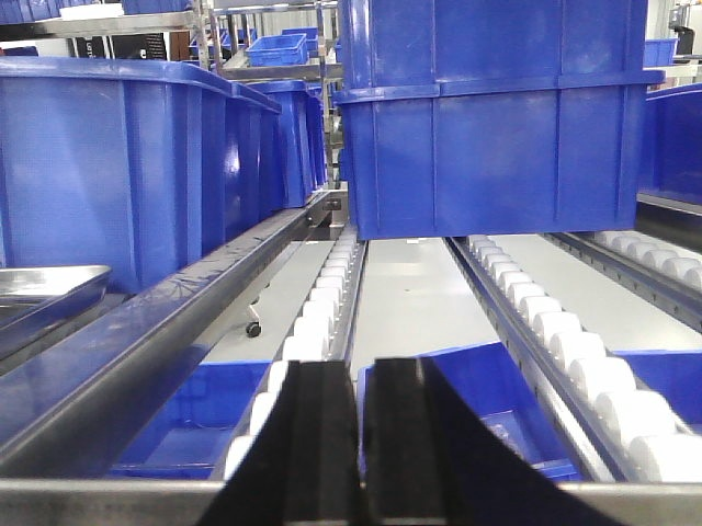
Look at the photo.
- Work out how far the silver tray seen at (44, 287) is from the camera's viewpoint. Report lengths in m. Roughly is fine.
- ~0.38m
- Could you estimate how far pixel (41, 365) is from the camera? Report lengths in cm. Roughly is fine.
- ~25cm
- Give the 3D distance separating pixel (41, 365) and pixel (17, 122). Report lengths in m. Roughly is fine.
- ~0.24m
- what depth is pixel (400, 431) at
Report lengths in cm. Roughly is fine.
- ~9cm
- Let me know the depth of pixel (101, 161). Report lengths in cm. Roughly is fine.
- ~41cm
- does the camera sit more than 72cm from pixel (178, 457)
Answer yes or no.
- Yes
